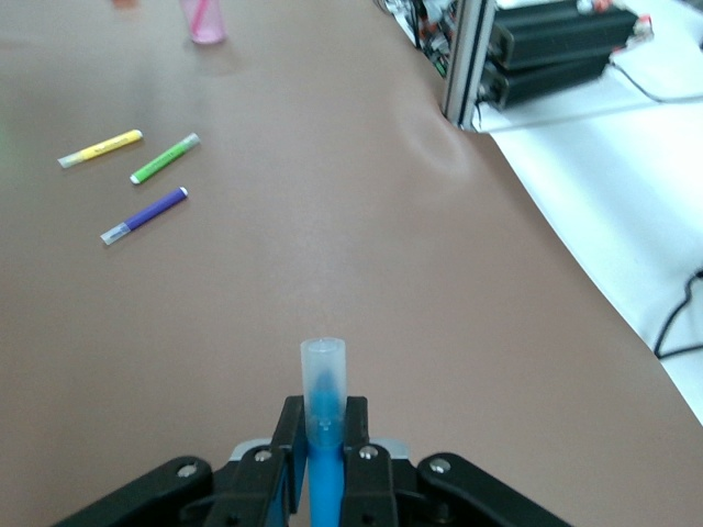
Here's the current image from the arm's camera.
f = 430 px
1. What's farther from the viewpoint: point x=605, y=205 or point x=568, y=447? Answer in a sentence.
Point x=605, y=205 is the more distant one.
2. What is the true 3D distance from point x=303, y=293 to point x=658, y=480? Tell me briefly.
roughly 15.7 inches
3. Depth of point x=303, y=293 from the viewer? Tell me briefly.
Roughly 20.4 inches.
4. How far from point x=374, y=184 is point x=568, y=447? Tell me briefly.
Around 16.3 inches, point to point.
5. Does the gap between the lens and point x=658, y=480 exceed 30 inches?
nope
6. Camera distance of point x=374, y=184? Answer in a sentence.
The camera is 25.1 inches from point x=374, y=184.
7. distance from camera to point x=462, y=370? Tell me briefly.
Close to 17.8 inches.
